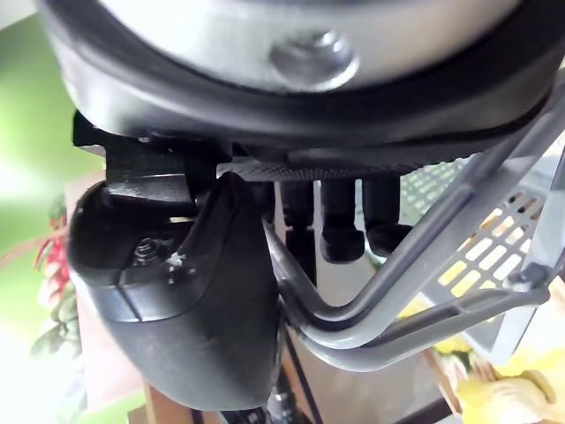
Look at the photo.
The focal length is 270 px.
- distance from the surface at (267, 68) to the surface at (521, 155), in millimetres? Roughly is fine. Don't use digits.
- seventy-seven millimetres
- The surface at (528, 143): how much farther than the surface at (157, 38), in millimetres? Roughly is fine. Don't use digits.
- thirty-six millimetres
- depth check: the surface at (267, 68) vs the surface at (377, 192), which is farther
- the surface at (377, 192)
